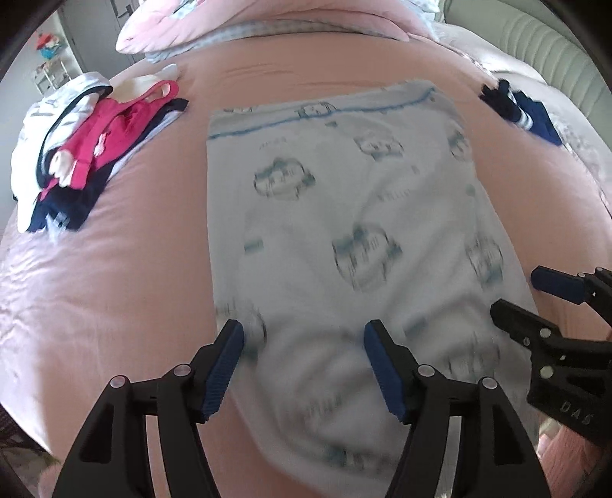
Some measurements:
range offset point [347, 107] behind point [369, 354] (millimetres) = 94
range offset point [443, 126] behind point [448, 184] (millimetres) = 27
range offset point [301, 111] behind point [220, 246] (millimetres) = 53
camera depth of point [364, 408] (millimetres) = 100
